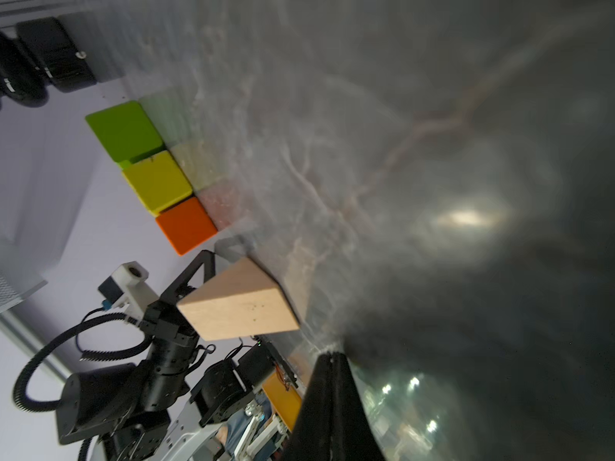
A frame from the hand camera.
**Distance from camera: which is greater, the spot at (243, 296) or the spot at (45, 190)?
(1) the spot at (243, 296)
(2) the spot at (45, 190)**
2

**Tell me the distance from the viewpoint to the spot at (86, 441).
(1) 16 centimeters
(2) 32 centimeters**
2

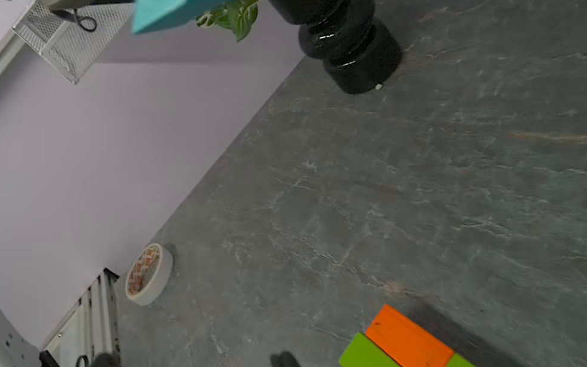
**Distance from camera: which is greater, the spot at (75, 233) or the spot at (500, 87)?
(1) the spot at (75, 233)
(2) the spot at (500, 87)**
1

**Tell me the distance from the viewpoint to the spot at (320, 308).
(1) 83 centimeters
(2) 43 centimeters**
2

